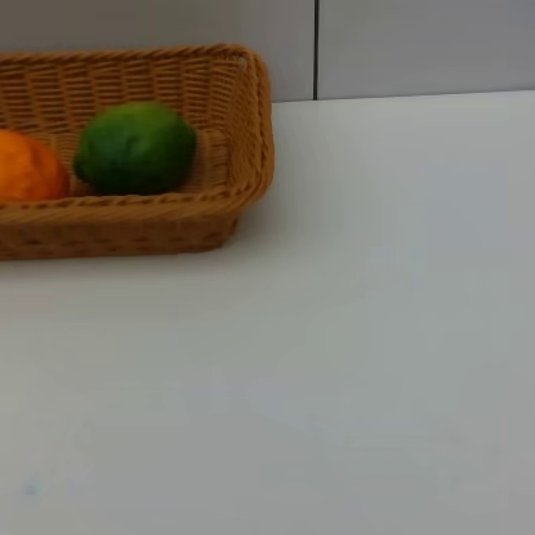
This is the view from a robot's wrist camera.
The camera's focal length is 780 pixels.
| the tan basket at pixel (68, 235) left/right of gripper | left |
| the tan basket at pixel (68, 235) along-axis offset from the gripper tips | 0.405 meters |
